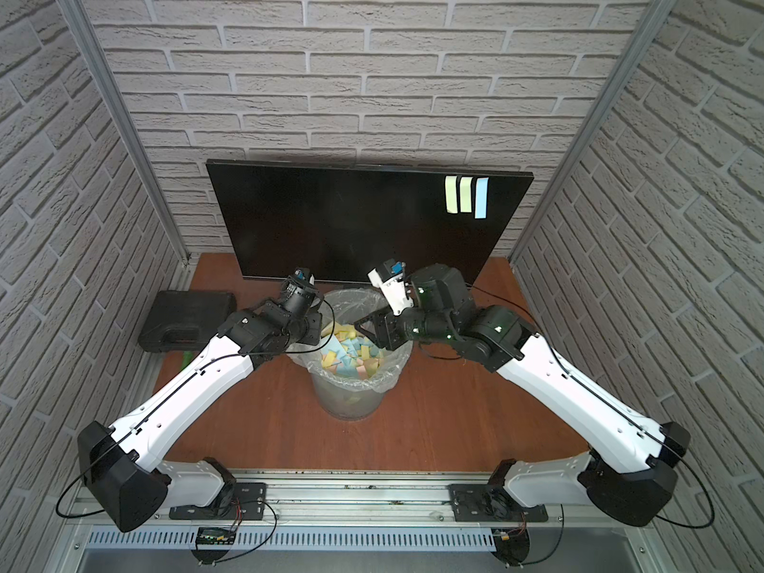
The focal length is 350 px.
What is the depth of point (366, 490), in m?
0.784
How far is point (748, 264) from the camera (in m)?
0.554
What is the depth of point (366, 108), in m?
0.870
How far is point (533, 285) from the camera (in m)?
1.158
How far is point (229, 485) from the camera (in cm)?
66.5
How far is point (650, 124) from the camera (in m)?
0.735
